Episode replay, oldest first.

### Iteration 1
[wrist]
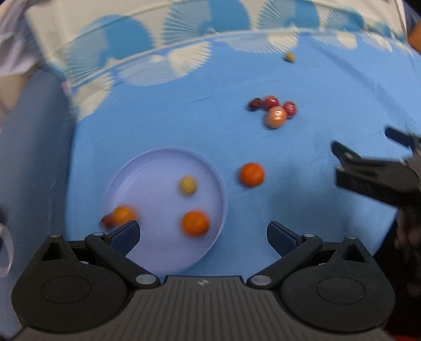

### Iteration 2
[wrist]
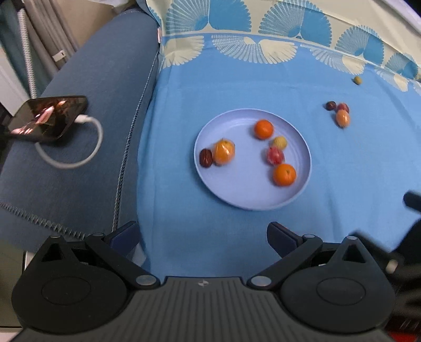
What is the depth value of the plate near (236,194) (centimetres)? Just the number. 30.2
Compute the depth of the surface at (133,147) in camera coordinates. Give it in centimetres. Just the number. 33.4
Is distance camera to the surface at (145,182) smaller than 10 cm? no
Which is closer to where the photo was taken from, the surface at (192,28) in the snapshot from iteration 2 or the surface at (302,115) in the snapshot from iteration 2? surface at (302,115) in the snapshot from iteration 2
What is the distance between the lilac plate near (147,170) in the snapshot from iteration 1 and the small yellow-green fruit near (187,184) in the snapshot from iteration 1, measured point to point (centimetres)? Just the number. 8.2
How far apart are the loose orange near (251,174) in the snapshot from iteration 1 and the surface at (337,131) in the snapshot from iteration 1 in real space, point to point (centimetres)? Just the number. 20.7
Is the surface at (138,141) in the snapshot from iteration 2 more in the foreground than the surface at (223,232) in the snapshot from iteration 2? no
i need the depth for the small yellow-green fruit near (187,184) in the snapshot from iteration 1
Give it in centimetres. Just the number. 28.5
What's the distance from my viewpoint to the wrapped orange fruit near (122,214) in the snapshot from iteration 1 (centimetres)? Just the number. 26.0
